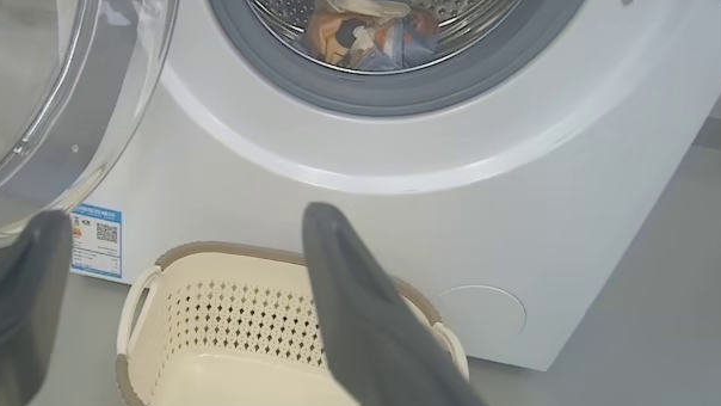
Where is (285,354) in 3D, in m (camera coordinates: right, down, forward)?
(-0.081, 0.165, 0.658)

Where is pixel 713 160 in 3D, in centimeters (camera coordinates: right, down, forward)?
(70.0, -9.4, 136.1)

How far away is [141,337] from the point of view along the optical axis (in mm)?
504

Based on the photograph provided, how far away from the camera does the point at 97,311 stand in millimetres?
657

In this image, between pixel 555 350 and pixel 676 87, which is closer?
pixel 676 87

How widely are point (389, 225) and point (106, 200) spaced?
0.972ft

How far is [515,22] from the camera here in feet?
1.695

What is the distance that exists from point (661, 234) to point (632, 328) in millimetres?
280

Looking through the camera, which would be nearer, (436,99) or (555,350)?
(436,99)

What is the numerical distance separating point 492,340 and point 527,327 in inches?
1.55

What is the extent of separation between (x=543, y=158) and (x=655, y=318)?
43.7 cm

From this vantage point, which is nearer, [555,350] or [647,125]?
[647,125]

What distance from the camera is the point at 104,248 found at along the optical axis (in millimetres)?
633

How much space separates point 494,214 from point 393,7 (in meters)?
0.247

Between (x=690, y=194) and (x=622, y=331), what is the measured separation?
0.488 m

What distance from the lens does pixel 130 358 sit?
475 mm

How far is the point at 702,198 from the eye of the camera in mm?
1212

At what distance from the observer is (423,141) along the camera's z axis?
0.573 metres

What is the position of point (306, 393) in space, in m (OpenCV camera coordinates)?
(-0.058, 0.201, 0.649)

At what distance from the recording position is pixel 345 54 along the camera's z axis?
0.645 meters

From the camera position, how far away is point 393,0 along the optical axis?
0.669 metres
